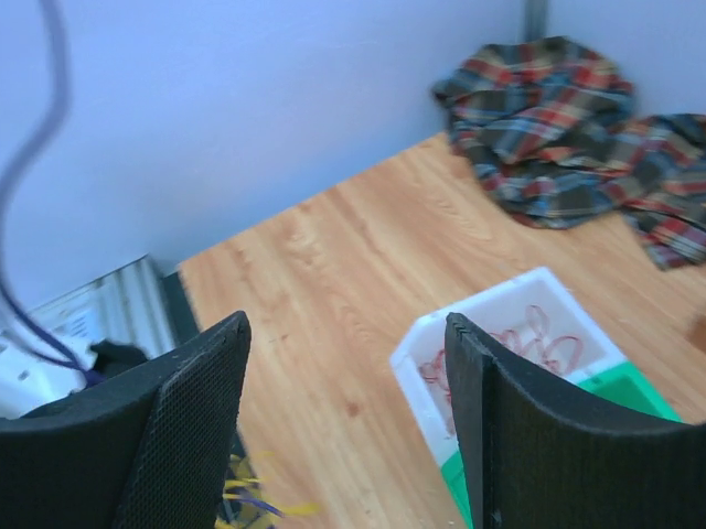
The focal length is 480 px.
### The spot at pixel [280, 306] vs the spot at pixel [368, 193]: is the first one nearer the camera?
yes

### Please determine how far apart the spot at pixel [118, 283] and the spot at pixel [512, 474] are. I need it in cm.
Approximately 72 cm.

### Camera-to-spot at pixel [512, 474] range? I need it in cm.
Approximately 8 cm.

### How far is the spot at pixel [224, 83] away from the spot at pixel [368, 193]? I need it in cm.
Close to 25 cm.

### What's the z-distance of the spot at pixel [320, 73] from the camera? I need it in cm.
68 cm from the camera.

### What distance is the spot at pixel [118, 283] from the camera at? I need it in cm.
Approximately 70 cm.

